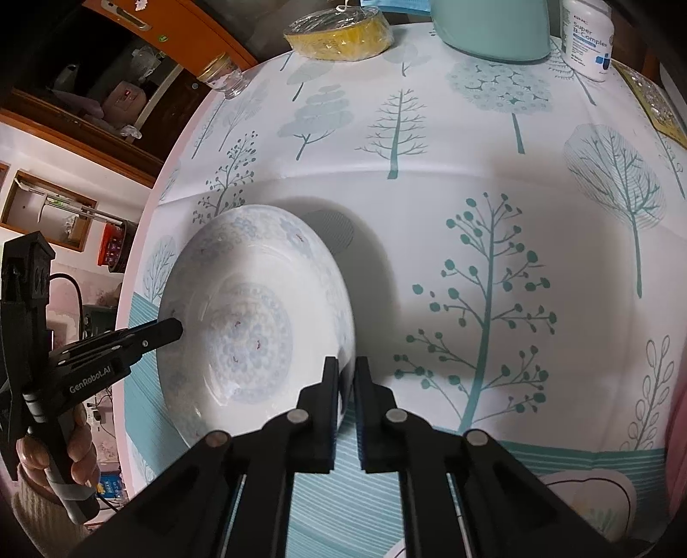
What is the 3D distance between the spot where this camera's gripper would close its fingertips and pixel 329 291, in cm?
4.0

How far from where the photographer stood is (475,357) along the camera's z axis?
0.11 meters

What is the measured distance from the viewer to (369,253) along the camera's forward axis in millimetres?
145

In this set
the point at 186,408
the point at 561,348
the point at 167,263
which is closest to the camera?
the point at 561,348

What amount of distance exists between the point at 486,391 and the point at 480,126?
15.8 cm

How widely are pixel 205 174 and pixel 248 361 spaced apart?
0.22m

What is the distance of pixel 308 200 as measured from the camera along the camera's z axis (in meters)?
0.17

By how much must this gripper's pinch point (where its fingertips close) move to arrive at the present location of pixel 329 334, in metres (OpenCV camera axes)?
(-0.009, -0.015, 0.011)

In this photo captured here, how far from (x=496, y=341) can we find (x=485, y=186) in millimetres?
84

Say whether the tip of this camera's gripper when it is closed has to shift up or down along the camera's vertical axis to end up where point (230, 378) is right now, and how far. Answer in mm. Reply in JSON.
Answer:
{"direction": "down", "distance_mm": 23}

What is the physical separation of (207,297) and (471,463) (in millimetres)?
195

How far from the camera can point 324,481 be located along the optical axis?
0.13 meters

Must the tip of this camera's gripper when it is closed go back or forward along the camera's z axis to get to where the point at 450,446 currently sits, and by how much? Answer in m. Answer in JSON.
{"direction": "back", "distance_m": 0.064}

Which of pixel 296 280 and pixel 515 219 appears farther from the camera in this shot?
pixel 296 280

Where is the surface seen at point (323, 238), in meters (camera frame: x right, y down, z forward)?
(-0.013, -0.035, 0.159)

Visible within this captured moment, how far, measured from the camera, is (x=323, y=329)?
0.14 m

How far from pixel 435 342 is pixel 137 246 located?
0.41 m

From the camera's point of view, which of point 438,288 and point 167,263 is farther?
point 167,263

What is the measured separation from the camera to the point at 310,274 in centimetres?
14.8

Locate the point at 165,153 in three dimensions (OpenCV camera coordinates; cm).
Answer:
(-77.5, -61.5, 81.1)

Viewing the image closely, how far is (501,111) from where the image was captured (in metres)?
0.12

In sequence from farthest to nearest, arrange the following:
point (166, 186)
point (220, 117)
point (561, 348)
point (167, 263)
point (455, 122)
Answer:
point (166, 186)
point (220, 117)
point (167, 263)
point (455, 122)
point (561, 348)

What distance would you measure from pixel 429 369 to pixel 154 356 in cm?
27.5

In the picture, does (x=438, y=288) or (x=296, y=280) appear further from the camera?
(x=296, y=280)

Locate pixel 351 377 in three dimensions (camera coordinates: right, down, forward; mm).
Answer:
(3, 36, 111)

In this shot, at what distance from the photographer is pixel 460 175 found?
0.13m

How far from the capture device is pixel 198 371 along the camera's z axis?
6.91 inches
